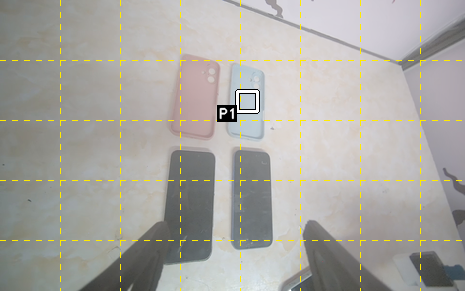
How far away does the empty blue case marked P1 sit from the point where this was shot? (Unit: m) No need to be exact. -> 0.33
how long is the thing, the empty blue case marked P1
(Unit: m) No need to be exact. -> 0.15
